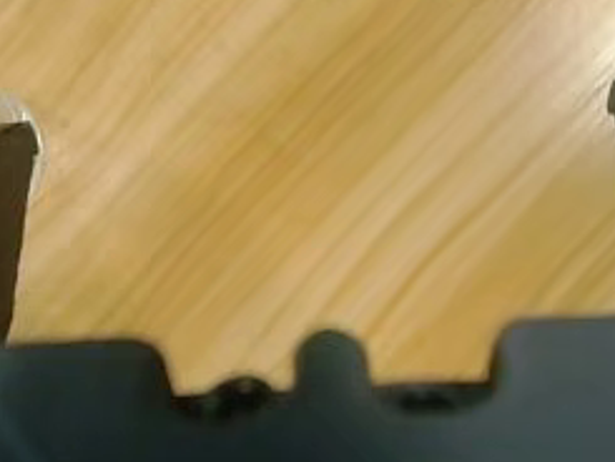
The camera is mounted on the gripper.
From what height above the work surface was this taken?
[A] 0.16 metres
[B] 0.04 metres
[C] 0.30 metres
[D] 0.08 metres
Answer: C
